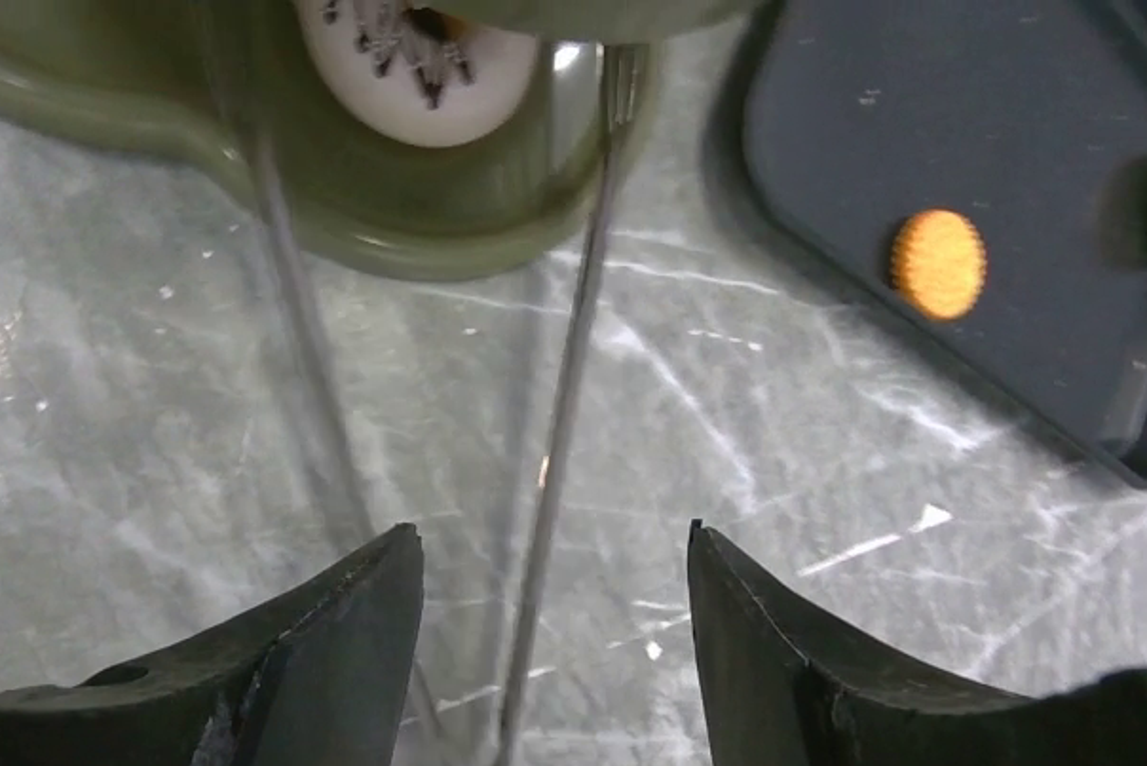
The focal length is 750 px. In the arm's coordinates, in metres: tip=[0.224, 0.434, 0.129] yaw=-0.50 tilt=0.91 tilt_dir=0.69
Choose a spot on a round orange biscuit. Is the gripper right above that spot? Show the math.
Round orange biscuit: at (939, 261)
Spot straight below the gripper: (424, 492)
Offset right in the picture ≈ 0.226 m
Offset up in the picture ≈ 0.095 m
Picture right, in the arm's axes = (cos(yaw), sin(yaw)) = (cos(-0.50), sin(-0.50)) = (0.878, -0.479)
Picture up, in the arm's axes = (-sin(yaw), cos(yaw)) = (0.479, 0.878)
Move = offset right × picture right + offset up × picture up = 0.226 × (0.878, -0.479) + 0.095 × (0.479, 0.878) = (0.244, -0.025) m
Goal = tip + move = (0.224, 0.434) + (0.244, -0.025) = (0.468, 0.409) m
Length of the move = √(0.244² + (-0.025)²) = 0.245 m
Lined up (within 0.02 m)? 0.245 ≥ 0.02, so no
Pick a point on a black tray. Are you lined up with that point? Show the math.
Black tray: at (1015, 114)
Spot straight below the gripper: (424, 492)
Offset right in the picture ≈ 0.286 m
Offset up in the picture ≈ 0.172 m
Picture right, in the arm's axes = (cos(yaw), sin(yaw)) = (cos(-0.50), sin(-0.50)) = (0.878, -0.479)
Picture up, in the arm's axes = (-sin(yaw), cos(yaw)) = (0.479, 0.878)
Move = offset right × picture right + offset up × picture up = 0.286 × (0.878, -0.479) + 0.172 × (0.479, 0.878) = (0.333, 0.014) m
Goal = tip + move = (0.224, 0.434) + (0.333, 0.014) = (0.557, 0.448) m
Length of the move = √(0.333² + 0.014²) = 0.333 m
Lined up (within 0.02 m)? 0.333 ≥ 0.02, so no
